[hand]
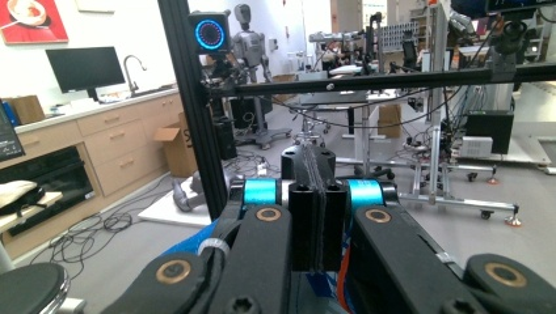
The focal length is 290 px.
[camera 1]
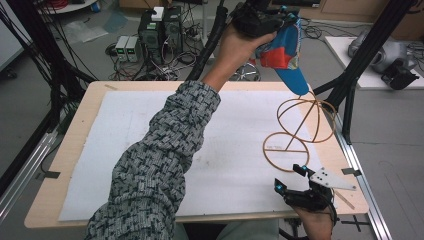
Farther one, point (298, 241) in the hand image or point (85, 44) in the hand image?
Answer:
Looks like point (85, 44) in the hand image.
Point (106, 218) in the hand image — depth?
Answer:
The depth is 2.31 m.
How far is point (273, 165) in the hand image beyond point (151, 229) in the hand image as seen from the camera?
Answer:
The gap is 0.83 m.
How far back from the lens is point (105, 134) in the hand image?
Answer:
Estimated at 2.50 m.
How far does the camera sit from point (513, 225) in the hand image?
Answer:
Depth: 1.63 m.
